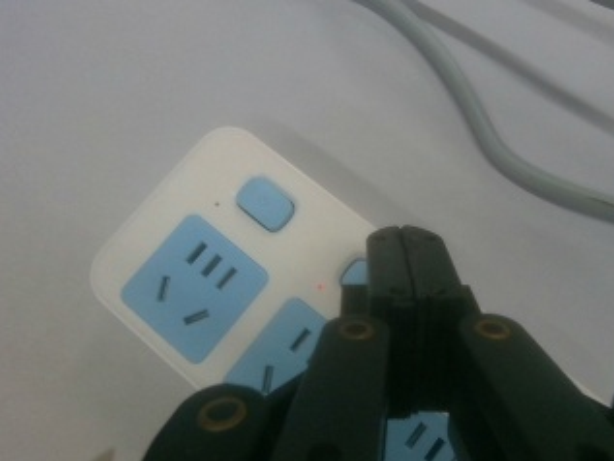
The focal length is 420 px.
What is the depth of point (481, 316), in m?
0.076
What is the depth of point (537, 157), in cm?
16.5
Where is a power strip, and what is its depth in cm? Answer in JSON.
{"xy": [223, 268], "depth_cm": 12.8}
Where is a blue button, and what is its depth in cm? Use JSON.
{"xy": [262, 198], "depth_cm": 13.2}
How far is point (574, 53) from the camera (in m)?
0.175
